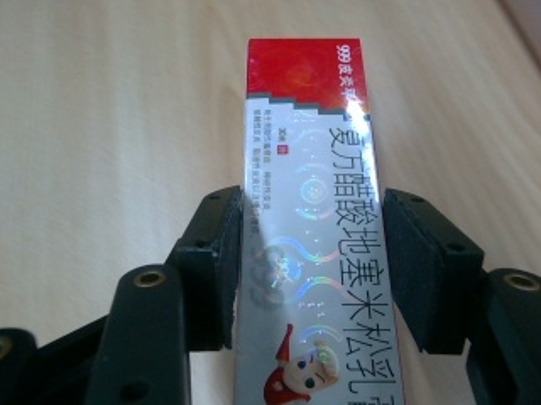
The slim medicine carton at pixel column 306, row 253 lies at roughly 8.4 centimetres from the camera.
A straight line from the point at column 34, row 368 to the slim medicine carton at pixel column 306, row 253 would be 5.4 centimetres long.
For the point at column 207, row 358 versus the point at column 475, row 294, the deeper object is the point at column 207, row 358.
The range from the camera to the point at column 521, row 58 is 15.1 centimetres.
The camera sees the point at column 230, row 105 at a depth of 14.6 centimetres.
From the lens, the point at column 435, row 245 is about 6.8 centimetres away.
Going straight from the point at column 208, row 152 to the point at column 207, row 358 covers 7.2 centimetres.
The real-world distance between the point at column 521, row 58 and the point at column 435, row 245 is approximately 13.1 centimetres.
